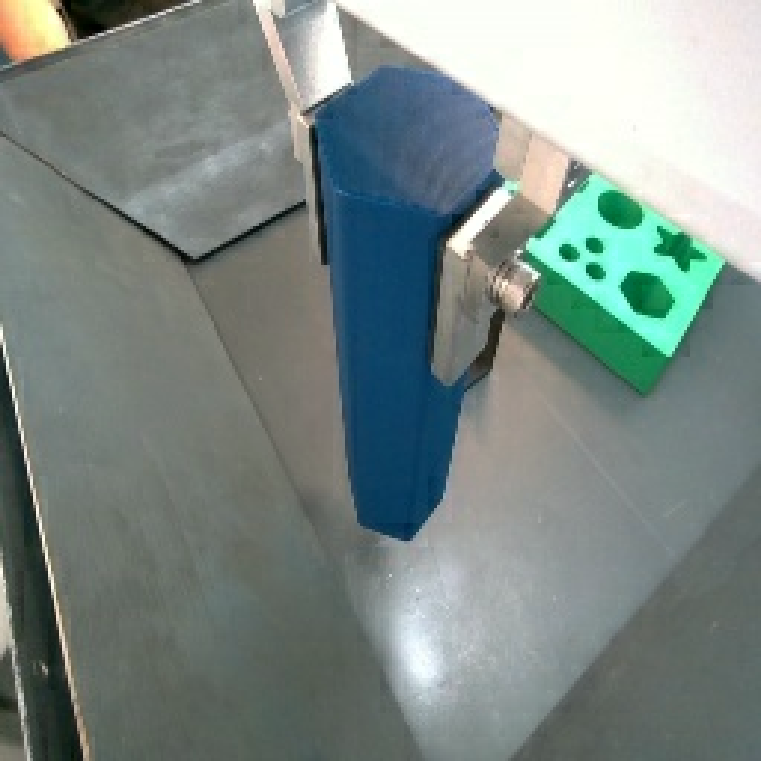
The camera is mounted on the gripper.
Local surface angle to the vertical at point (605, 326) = 1°
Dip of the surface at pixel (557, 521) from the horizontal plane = 0°
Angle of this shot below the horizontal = 54°
